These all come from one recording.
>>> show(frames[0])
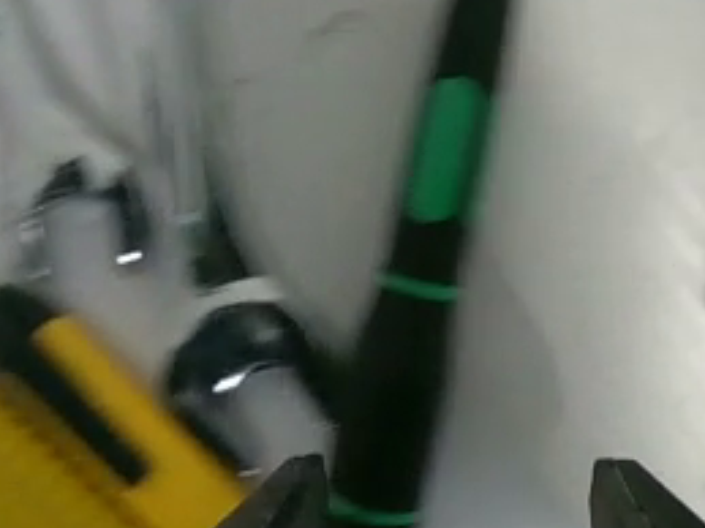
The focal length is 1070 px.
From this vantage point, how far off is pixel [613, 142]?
15.8 centimetres
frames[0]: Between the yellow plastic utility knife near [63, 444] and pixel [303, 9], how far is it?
7.7 centimetres
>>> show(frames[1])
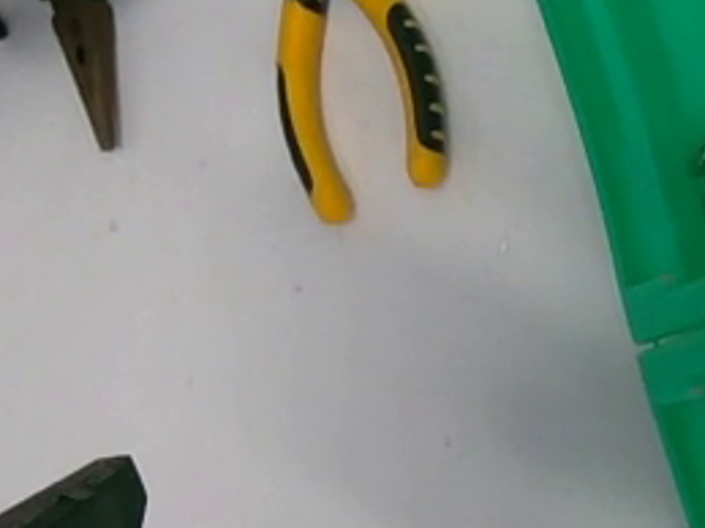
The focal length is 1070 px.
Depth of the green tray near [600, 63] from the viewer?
27.6 centimetres
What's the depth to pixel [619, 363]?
31.5 centimetres
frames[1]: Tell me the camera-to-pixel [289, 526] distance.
37.2 centimetres
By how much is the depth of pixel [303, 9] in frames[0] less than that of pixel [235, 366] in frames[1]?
22.2 centimetres
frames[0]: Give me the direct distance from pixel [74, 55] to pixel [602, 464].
10.0 centimetres
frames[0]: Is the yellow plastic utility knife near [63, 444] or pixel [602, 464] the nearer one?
pixel [602, 464]
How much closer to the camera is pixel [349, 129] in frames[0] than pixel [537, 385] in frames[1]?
16.3 centimetres
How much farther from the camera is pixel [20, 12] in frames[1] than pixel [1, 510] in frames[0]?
27.0 centimetres
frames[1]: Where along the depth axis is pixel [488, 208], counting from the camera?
33.8 centimetres
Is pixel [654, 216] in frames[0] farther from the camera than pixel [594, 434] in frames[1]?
nope
